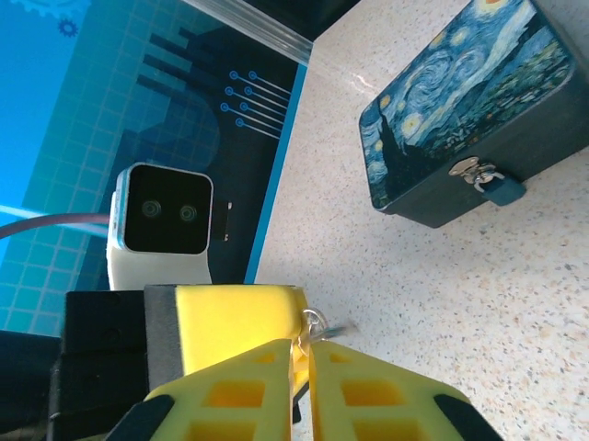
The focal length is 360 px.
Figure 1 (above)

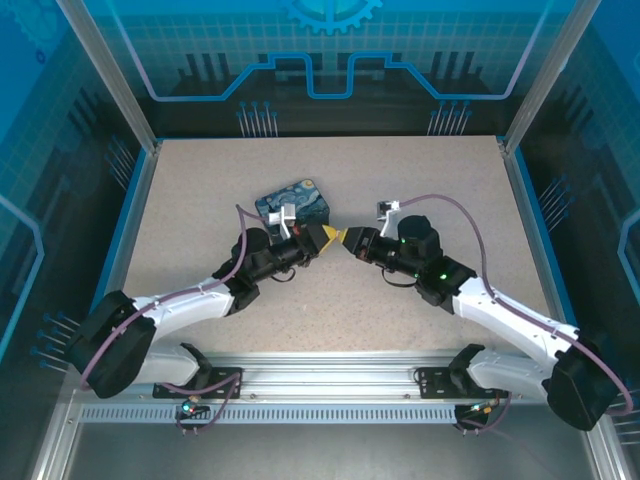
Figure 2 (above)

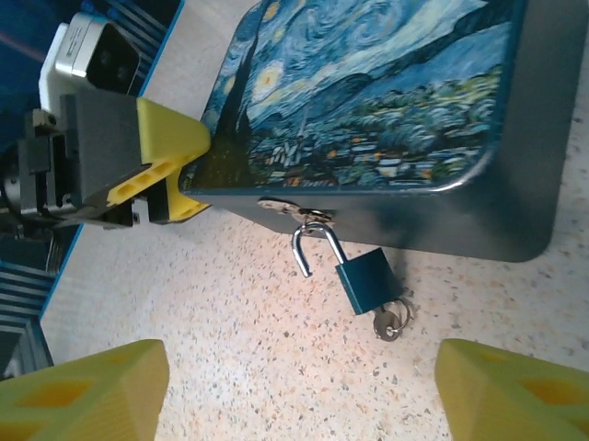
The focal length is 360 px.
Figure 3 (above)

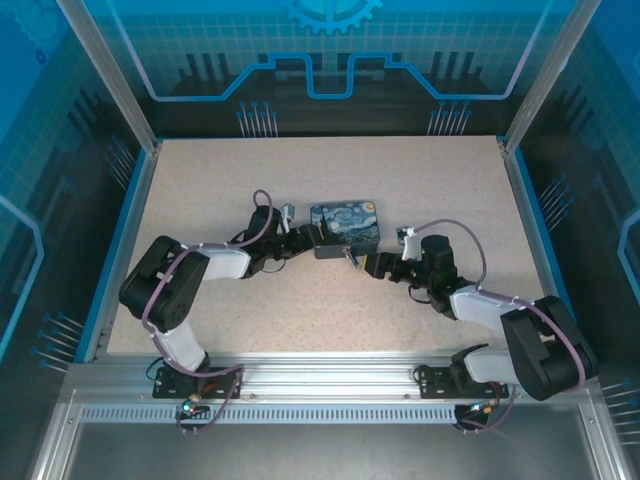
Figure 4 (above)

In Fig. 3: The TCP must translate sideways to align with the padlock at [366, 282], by 3.0 centimetres right.
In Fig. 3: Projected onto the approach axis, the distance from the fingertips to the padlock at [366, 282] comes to 6.3 centimetres.
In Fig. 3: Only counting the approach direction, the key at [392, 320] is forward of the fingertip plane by 6.3 centimetres.
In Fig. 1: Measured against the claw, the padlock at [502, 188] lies right.
